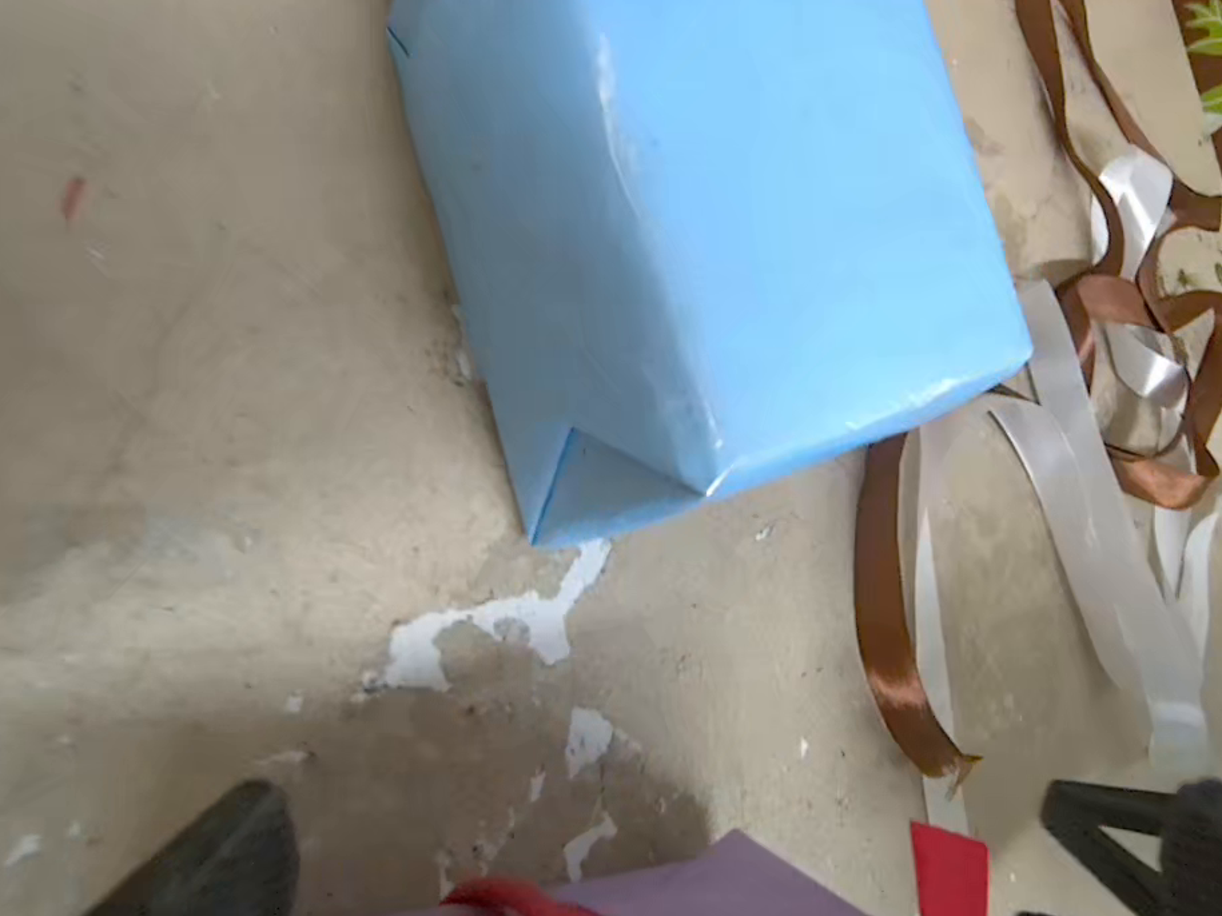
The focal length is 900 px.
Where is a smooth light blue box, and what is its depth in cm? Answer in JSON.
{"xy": [727, 261], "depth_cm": 18.7}
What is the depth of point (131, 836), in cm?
16.6
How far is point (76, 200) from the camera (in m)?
0.183
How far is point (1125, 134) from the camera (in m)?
0.517
